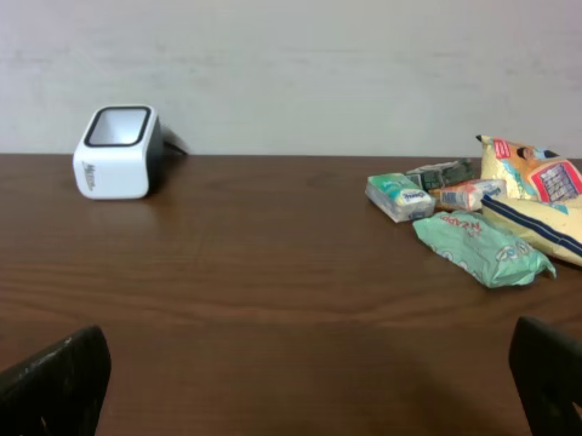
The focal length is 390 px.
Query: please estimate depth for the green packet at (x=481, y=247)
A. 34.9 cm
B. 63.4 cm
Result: A
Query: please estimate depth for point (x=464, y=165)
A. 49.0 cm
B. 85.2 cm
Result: A
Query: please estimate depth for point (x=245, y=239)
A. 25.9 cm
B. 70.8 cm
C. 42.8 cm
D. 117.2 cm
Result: C
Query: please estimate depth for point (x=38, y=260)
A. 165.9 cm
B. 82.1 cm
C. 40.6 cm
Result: C
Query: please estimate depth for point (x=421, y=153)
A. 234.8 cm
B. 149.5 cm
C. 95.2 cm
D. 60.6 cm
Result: D
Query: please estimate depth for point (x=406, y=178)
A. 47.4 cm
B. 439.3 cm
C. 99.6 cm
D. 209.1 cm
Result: A
